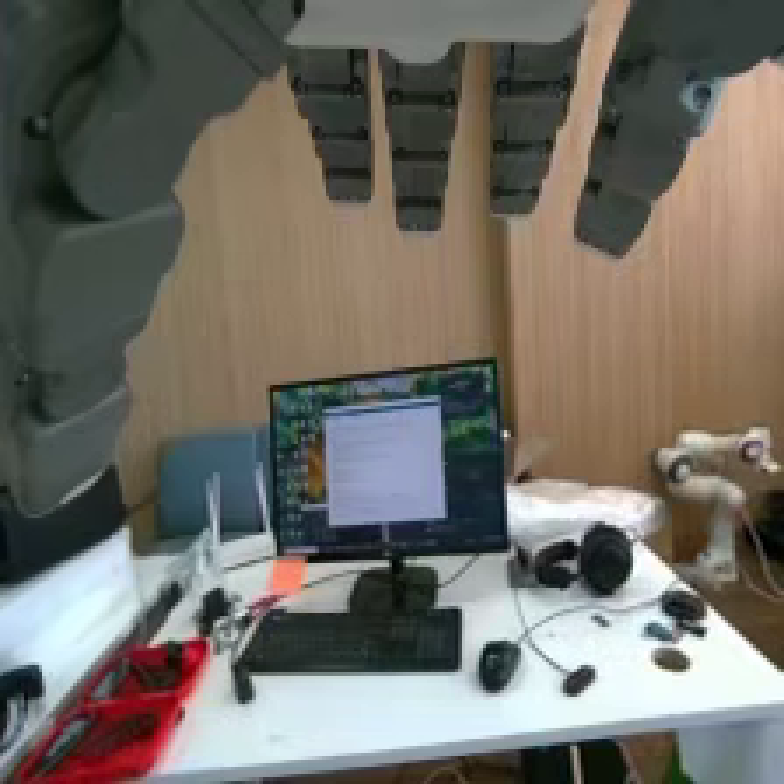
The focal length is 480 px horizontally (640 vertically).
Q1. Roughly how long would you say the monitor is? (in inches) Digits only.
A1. 20.8

